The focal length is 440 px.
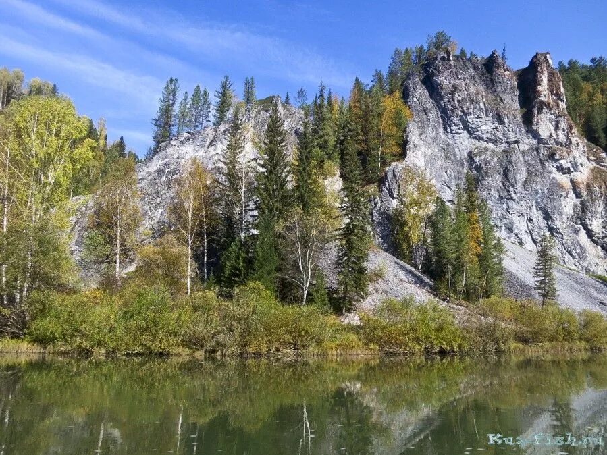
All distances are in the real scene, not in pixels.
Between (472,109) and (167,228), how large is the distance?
5958cm

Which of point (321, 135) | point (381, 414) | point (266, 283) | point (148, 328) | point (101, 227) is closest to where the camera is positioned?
point (381, 414)

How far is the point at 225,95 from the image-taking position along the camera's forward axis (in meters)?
77.0

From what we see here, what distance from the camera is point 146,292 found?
2718 cm

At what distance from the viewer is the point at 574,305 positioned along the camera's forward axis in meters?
46.7

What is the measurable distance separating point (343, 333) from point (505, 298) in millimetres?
20118

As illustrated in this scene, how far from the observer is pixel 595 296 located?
50.3 metres

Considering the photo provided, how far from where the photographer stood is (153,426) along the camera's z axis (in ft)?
35.4

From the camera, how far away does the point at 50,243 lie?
82.1ft

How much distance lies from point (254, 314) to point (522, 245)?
54.9m

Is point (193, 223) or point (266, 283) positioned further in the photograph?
point (193, 223)

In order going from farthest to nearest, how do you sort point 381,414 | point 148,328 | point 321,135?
point 321,135, point 148,328, point 381,414

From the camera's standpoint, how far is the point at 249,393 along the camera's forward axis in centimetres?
1576

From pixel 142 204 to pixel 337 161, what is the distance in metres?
25.9

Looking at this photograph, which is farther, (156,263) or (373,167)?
(373,167)

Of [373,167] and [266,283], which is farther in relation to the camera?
[373,167]

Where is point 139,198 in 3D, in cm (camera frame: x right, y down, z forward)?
(-1824, -319, 4911)

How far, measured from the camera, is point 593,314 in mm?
36238

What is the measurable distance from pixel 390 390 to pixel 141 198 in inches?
1676

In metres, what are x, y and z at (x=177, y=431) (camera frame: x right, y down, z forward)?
(-2.95, 4.80, 10.40)

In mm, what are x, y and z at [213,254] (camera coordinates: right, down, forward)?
(-8979, 2732, 44181)

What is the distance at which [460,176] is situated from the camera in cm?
7377

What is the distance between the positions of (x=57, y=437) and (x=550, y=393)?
16.3m
